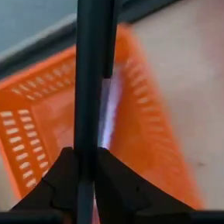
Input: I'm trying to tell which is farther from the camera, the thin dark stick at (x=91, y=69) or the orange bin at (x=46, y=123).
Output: It's the orange bin.
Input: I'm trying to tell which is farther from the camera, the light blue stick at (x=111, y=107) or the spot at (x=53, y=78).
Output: It's the light blue stick at (x=111, y=107).
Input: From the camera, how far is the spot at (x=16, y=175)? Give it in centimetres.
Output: It's roughly 17.1 centimetres from the lens.
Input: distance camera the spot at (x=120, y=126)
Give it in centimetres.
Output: Its depth is about 21.5 centimetres.
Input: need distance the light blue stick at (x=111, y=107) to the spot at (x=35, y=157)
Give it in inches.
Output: Roughly 3.0 inches.
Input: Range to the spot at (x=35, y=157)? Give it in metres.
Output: 0.202 metres.
